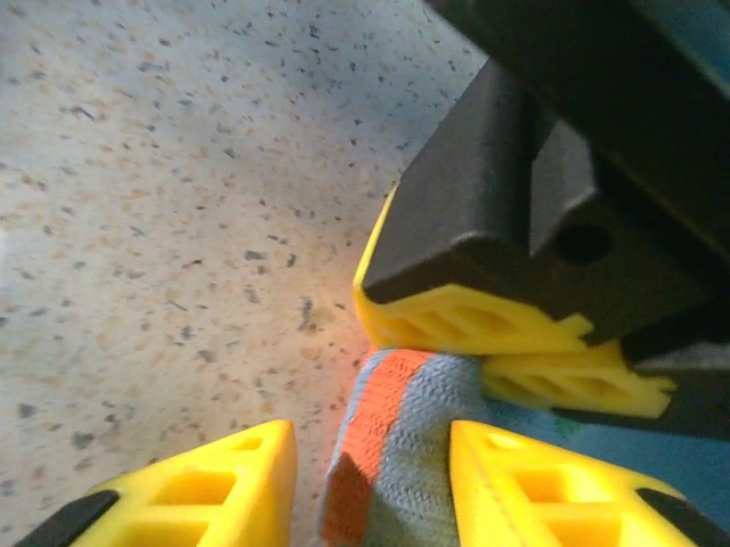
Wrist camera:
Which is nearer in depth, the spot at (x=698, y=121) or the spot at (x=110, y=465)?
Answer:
the spot at (x=698, y=121)
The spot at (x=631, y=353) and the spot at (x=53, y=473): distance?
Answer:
11.1cm
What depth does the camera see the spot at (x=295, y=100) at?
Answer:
14.3cm
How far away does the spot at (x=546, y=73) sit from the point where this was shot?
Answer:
3.2cm
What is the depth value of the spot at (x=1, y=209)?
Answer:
10.3cm
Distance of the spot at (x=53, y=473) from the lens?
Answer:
9.2cm
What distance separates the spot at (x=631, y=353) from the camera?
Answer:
6.1cm
